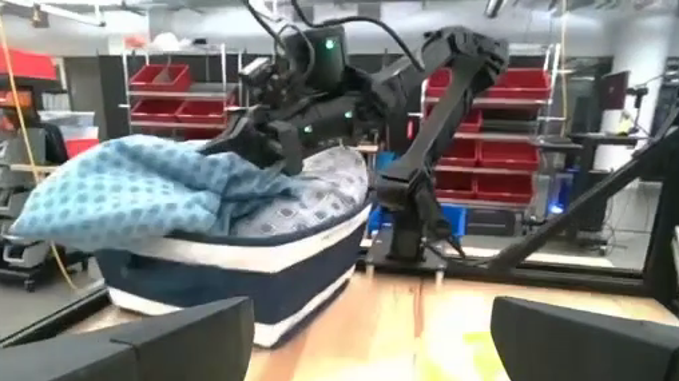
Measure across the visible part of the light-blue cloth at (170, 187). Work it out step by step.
Physical size ~ 38.0 cm
Endpoints: (28, 200), (365, 171)
Apparent size = sqrt((365 - 28)**2 + (200 - 171)**2) = 338 px
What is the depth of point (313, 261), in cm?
46.0
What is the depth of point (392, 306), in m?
0.564
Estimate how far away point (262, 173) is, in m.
0.506
